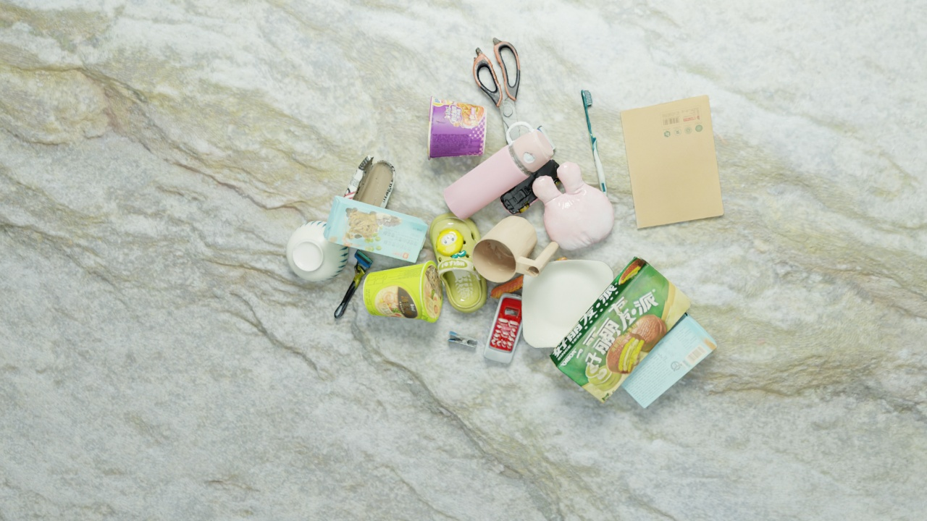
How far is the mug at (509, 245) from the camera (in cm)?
114.7
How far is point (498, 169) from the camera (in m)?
1.099
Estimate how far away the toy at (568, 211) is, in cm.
115.2
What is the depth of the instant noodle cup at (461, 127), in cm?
114.9
